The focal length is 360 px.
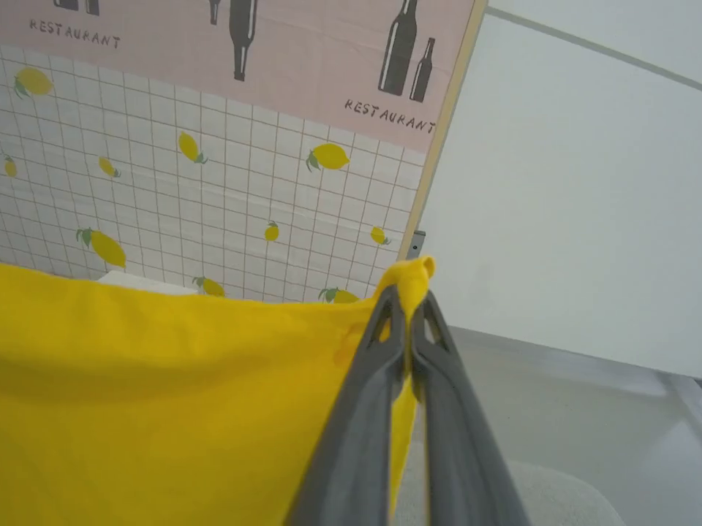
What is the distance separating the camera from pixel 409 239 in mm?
793

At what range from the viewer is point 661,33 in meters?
0.666

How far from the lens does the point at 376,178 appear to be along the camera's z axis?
29.34 inches

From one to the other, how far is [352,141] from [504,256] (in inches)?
21.69

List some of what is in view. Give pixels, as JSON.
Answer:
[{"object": "garment", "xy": [107, 379]}]

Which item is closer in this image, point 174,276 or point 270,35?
point 270,35

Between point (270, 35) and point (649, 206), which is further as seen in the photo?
point (649, 206)

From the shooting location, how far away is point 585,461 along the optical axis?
0.884 m

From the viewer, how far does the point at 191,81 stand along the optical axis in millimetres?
709

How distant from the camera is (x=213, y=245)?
0.885 meters

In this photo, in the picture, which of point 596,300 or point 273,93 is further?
point 596,300

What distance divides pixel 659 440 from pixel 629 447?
5.04 inches

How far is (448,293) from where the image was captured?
41.80 inches

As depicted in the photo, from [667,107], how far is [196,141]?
104.5 cm

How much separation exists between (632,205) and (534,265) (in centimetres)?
29.1

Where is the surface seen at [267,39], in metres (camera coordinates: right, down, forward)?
(-0.147, -0.397, 0.653)

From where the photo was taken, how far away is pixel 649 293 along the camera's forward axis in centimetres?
96.4

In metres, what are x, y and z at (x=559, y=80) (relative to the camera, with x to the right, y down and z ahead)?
(0.465, -0.410, 0.750)
